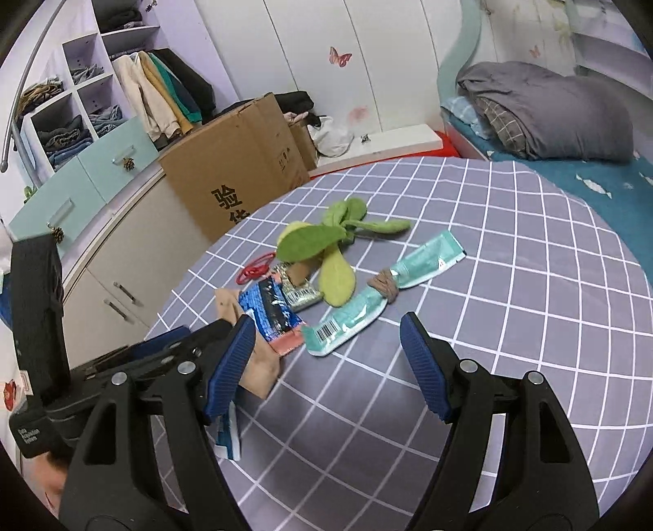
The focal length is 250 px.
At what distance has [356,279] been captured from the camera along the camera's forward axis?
0.21 meters

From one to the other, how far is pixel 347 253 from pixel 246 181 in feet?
2.37

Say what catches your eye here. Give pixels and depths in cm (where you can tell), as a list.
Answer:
- silver wrapper [297, 294]: 20.9 cm
- teal wrapper [425, 257]: 19.0 cm
- brown hair band [385, 284]

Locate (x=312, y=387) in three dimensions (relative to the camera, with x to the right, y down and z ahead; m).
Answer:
(-0.010, 0.094, 0.155)

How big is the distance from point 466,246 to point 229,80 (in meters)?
1.50

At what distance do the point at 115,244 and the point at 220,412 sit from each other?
34.07 inches

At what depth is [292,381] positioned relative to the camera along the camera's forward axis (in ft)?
0.53

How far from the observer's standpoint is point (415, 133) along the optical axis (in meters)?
1.18

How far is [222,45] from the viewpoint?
982mm

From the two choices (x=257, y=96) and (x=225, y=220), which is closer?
(x=225, y=220)

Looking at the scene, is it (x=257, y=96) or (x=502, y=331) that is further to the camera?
(x=257, y=96)

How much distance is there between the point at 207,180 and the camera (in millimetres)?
842

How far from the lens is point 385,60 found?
103.8 cm

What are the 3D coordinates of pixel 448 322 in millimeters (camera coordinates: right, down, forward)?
(85, 50, 157)

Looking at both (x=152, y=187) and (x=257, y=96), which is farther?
(x=257, y=96)

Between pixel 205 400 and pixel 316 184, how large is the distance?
1.089 ft

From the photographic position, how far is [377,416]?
12.8 centimetres

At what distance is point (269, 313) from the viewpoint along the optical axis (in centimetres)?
19.1
